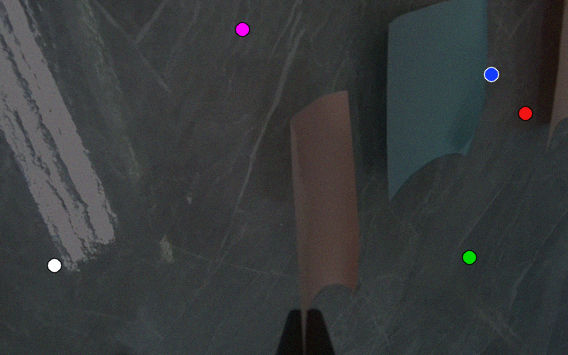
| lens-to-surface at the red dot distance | 176 millimetres |
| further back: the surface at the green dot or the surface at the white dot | The surface at the green dot |
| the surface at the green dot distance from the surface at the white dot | 233 millimetres |
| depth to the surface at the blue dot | 161 millimetres |
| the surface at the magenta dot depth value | 126 millimetres |
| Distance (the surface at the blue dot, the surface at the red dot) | 39 millimetres |
